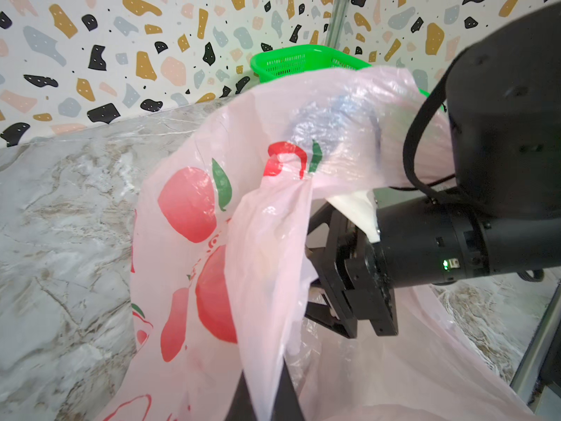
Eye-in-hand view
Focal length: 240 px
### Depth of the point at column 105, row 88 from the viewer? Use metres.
Looks like 0.475 metres.

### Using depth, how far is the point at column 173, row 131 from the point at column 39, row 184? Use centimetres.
I'd say 23.8 centimetres.

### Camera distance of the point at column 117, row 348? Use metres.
0.238 metres or so.

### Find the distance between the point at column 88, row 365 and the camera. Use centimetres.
Depth: 22.4 centimetres.

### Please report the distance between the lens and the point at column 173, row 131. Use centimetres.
I'd say 49.2 centimetres.

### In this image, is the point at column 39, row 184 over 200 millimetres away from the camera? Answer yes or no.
Yes

